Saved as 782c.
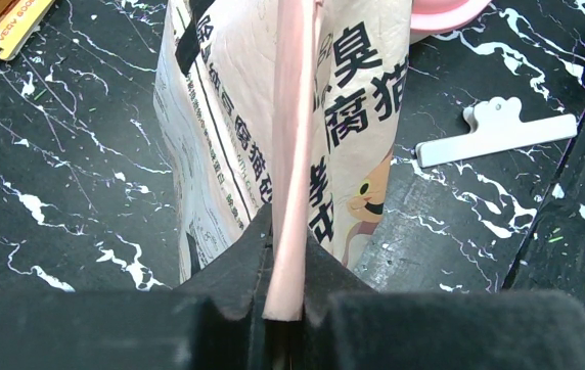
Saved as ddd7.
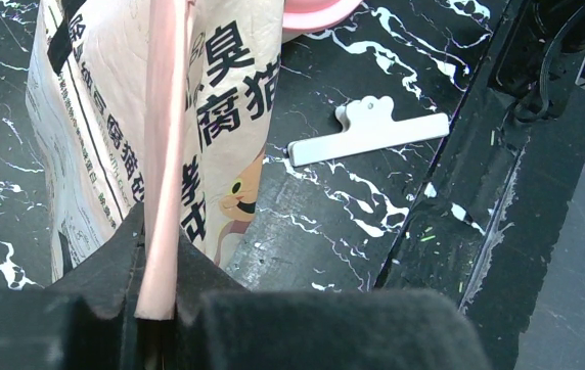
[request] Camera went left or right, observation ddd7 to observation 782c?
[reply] left
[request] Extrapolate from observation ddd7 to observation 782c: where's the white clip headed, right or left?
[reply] right
